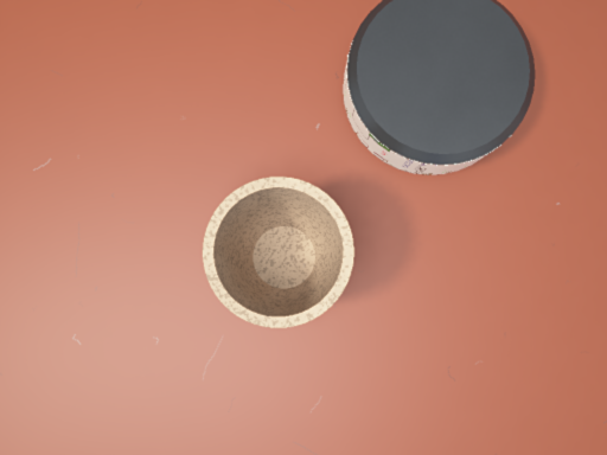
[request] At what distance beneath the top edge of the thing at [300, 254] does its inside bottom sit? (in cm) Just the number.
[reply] 6
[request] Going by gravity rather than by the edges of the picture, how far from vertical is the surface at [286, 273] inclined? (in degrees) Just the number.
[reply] 90
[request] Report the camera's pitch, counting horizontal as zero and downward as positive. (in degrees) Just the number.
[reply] 85
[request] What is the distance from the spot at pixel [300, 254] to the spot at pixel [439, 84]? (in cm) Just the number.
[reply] 10
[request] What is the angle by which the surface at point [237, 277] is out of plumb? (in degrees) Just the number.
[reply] 9
